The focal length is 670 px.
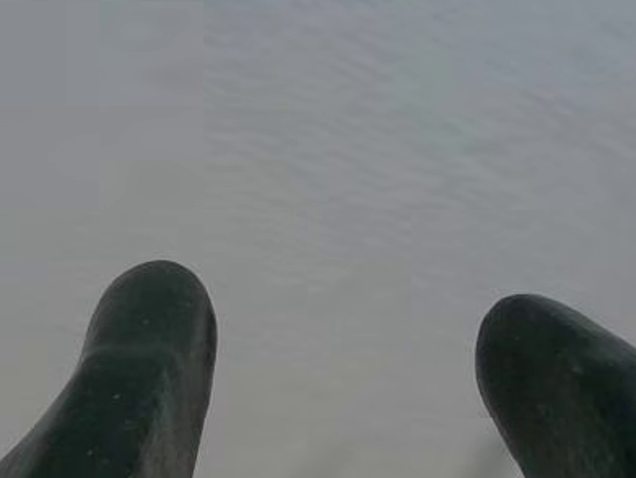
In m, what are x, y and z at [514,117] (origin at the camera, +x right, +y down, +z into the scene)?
(0.071, -0.044, 0.243)

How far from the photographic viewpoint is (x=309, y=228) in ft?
0.85

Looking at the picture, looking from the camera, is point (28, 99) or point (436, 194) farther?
point (436, 194)

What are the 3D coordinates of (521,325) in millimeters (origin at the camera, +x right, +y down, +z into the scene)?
(29, 13, 95)

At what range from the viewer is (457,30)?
0.727ft

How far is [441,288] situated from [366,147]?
0.08 metres

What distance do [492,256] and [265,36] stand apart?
0.434ft

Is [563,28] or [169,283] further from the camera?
[563,28]

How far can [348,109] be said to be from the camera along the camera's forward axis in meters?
0.23

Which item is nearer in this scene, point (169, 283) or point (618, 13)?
point (169, 283)

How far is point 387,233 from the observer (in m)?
0.27

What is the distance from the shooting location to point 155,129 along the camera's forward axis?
226 mm

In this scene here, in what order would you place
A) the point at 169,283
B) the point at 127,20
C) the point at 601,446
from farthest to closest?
the point at 127,20, the point at 169,283, the point at 601,446

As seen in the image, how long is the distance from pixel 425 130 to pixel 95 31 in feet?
0.38

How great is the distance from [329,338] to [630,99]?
0.15 metres

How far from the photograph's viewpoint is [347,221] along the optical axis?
25.9 cm

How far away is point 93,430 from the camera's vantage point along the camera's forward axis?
0.200 ft

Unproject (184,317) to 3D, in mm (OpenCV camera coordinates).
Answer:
(-17, 10, 85)

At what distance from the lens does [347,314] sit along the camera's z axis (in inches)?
11.33

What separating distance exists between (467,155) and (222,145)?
91 millimetres

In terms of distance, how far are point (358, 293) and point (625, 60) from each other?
0.13m

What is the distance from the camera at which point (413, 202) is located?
25.9 cm

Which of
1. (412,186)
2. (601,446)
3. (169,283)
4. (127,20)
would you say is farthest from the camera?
(412,186)
